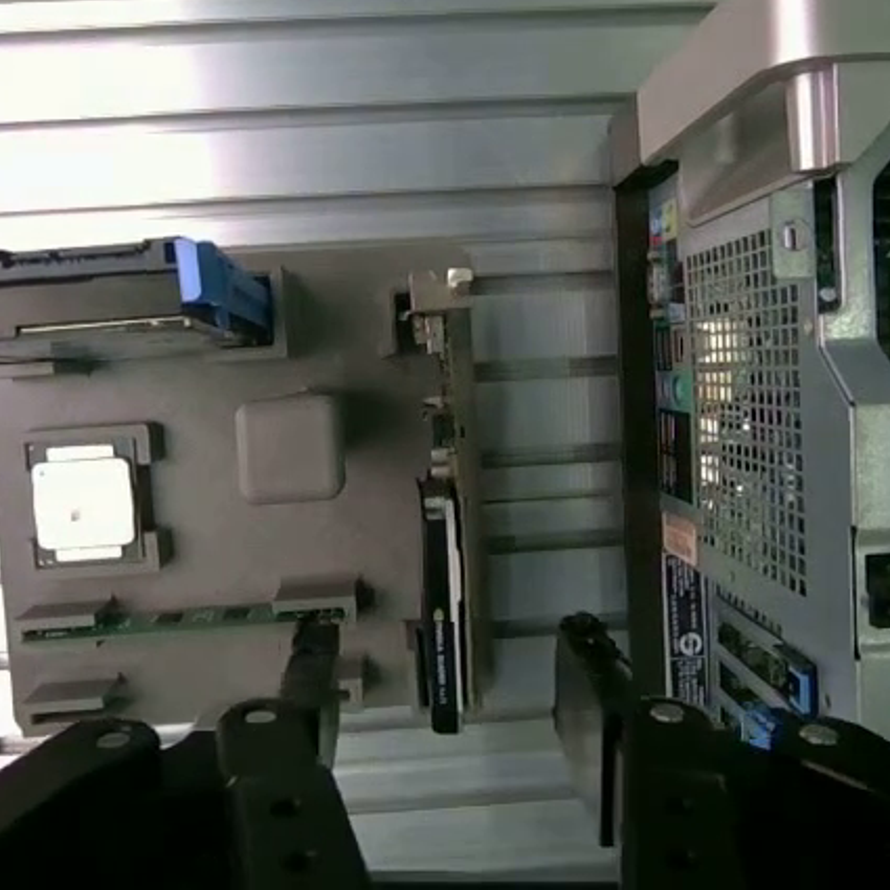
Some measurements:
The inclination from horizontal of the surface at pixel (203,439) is 1 degree.
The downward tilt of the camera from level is 83 degrees.
